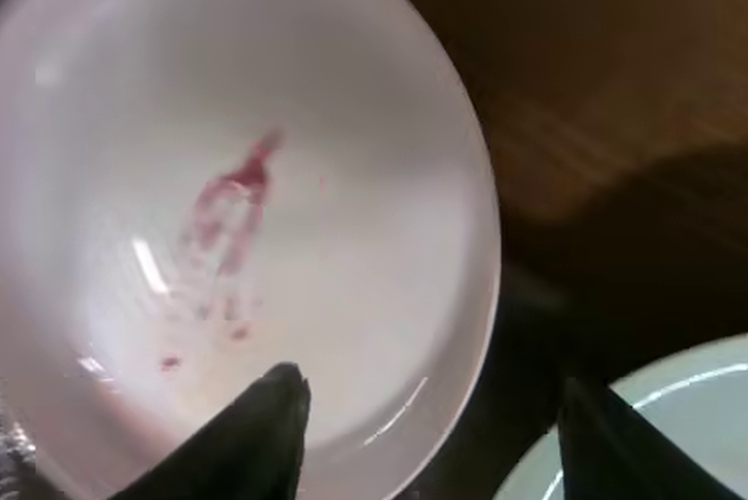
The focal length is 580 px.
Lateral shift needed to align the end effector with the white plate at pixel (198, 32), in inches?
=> 3.5 inches left
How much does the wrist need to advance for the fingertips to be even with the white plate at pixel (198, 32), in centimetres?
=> 14.8 centimetres
